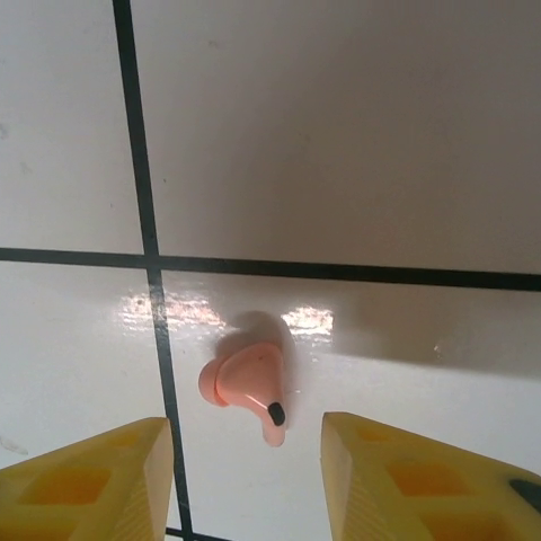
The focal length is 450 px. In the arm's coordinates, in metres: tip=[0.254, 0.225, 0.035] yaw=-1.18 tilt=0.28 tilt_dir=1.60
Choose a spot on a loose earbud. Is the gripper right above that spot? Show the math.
Loose earbud: pixel (244, 378)
Where the gripper would land: (257, 405)
Offset right in the picture ≈ -0.004 m
Offset up in the picture ≈ 0.006 m
Picture right, in the arm's axes = (cos(yaw), sin(yaw)) = (cos(-1.18), sin(-1.18)) = (0.381, -0.925)
Picture up, in the arm's axes = (-sin(yaw), cos(yaw)) = (0.925, 0.381)
Move = offset right × picture right + offset up × picture up = -0.004 × (0.381, -0.925) + 0.006 × (0.925, 0.381) = (0.004, 0.006) m
Goal = tip + move = (0.254, 0.225) + (0.004, 0.006) = (0.258, 0.231) m
Length of the move = √(0.004² + 0.006²) = 0.007 m
Lined up (within 0.02 m)? 0.007 < 0.02, so yes
